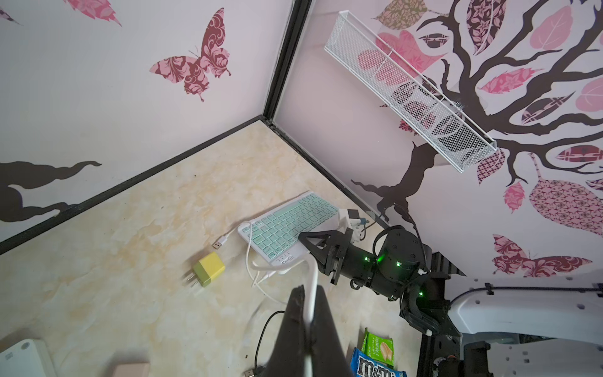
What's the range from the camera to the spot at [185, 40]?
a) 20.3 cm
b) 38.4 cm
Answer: b)
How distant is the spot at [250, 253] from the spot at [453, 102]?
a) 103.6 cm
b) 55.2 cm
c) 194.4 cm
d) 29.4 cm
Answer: b)
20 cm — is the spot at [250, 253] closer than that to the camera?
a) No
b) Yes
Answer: a)
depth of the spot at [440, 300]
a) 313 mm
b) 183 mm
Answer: a)
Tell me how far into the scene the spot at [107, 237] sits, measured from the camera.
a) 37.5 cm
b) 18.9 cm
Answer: a)
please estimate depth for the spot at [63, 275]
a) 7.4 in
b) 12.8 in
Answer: b)
